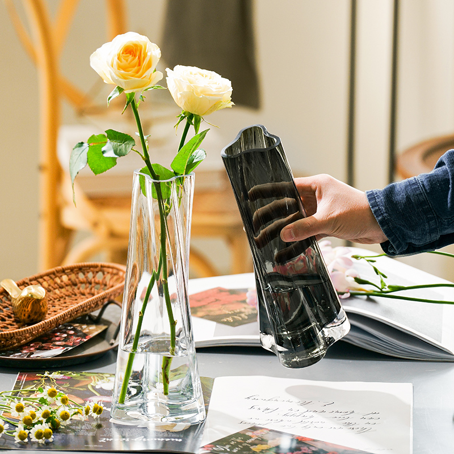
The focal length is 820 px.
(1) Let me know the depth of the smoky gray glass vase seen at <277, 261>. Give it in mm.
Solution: 837mm
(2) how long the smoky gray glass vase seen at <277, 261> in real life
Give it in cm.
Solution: 25.2cm
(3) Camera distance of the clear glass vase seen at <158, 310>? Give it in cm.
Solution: 81.2cm
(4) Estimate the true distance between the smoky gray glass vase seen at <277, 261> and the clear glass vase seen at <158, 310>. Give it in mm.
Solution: 131mm
